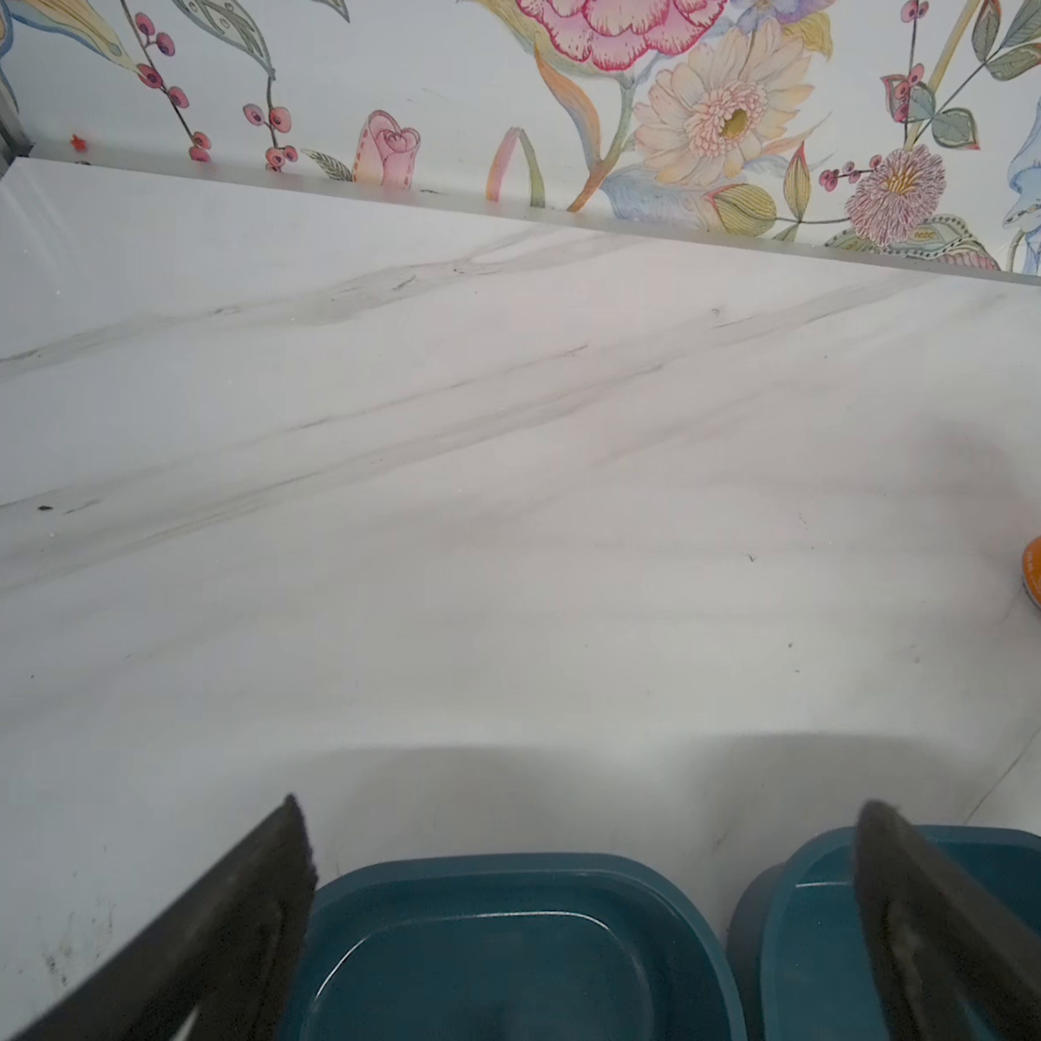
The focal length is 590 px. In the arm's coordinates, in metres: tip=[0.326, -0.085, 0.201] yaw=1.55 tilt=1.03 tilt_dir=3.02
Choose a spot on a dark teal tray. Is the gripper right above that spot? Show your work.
Dark teal tray: at (519, 945)
Going straight down, the gripper lands at: (512, 874)
Gap right in the image ≈ 0.009 m
Gap up in the image ≈ -0.022 m
Image right, in the arm's axes = (cos(yaw), sin(yaw)) = (cos(1.55), sin(1.55)) = (0.021, 1.000)
Image up, in the arm's axes = (-sin(yaw), cos(yaw)) = (-1.000, 0.021)
Move = gap right × image right + gap up × image up = 0.009 × (0.021, 1.000) + (-0.022) × (-1.000, 0.021) = (0.022, 0.009) m
Target = tip + move = (0.326, -0.085) + (0.022, 0.009) = (0.348, -0.076) m
Distance to move = √(0.022² + 0.009²) = 0.024 m
Lined up (within 0.02 m)? 0.024 ≥ 0.02, so no
